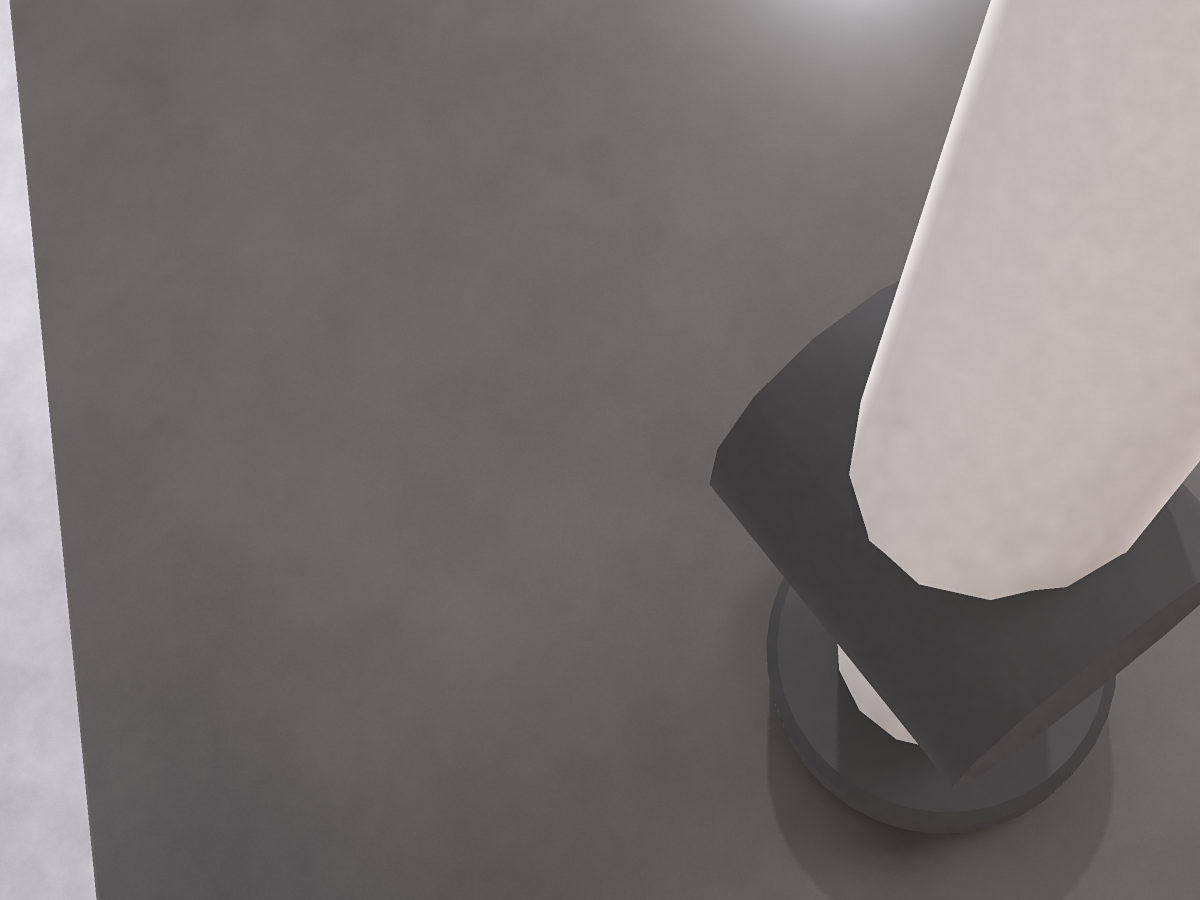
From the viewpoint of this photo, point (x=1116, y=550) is 34.1 cm away.
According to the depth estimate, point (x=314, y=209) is 67.9 cm from the camera.
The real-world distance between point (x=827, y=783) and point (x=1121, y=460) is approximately 28.2 cm.
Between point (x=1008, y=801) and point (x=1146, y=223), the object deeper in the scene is point (x=1008, y=801).
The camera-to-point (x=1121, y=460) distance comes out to 28.8 cm.
